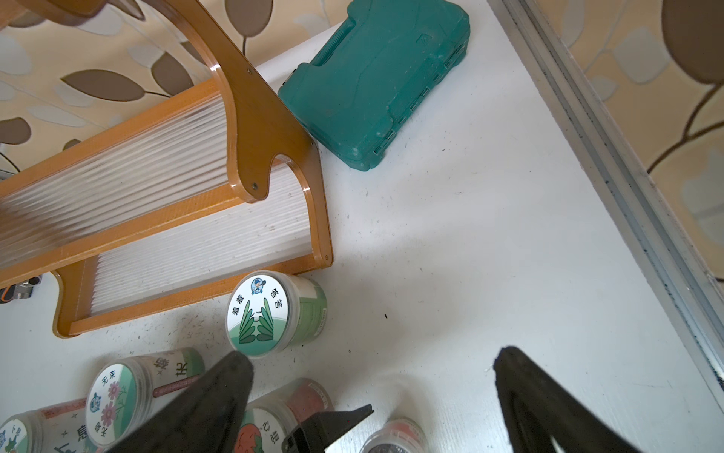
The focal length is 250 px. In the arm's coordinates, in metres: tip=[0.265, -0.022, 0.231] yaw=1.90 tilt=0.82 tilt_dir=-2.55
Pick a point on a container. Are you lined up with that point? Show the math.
Container: at (277, 304)
Where the gripper would land if lowered straight down: (420, 329)
Error right in the picture ≈ -0.139 m
Error up in the picture ≈ 0.024 m
Picture right, in the arm's axes = (cos(yaw), sin(yaw)) = (cos(1.90), sin(1.90)) = (-0.323, 0.946)
Picture up, in the arm's axes = (-sin(yaw), cos(yaw)) = (-0.946, -0.323)
Move = error right * picture right + error up * picture up = -0.139 * (-0.323, 0.946) + 0.024 * (-0.946, -0.323) = (0.022, -0.139) m
New position = tip + move = (0.265, -0.022) + (0.022, -0.139) = (0.287, -0.161) m
Distance to move = sqrt(0.022^2 + (-0.139)^2) = 0.141 m
Lined up (within 0.02 m)? 0.141 >= 0.02, so no
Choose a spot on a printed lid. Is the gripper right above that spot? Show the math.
Printed lid: at (257, 315)
Where the gripper would land if lowered straight down: (420, 329)
Error right in the picture ≈ -0.162 m
Error up in the picture ≈ 0.013 m
Picture right, in the arm's axes = (cos(yaw), sin(yaw)) = (cos(1.90), sin(1.90)) = (-0.323, 0.946)
Picture up, in the arm's axes = (-sin(yaw), cos(yaw)) = (-0.946, -0.323)
Move = error right * picture right + error up * picture up = -0.162 * (-0.323, 0.946) + 0.013 * (-0.946, -0.323) = (0.040, -0.157) m
New position = tip + move = (0.265, -0.022) + (0.040, -0.157) = (0.305, -0.179) m
Distance to move = sqrt(0.040^2 + (-0.157)^2) = 0.162 m
Lined up (within 0.02 m)? 0.162 >= 0.02, so no
